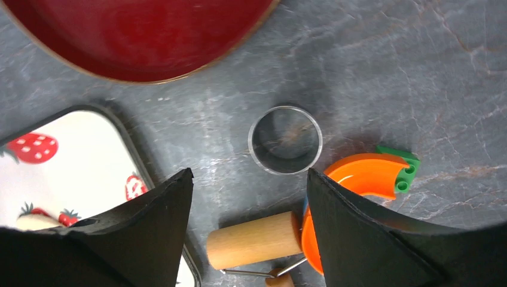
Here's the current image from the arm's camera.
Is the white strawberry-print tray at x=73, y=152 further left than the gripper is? Yes.
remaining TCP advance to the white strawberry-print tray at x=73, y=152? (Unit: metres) 0.098
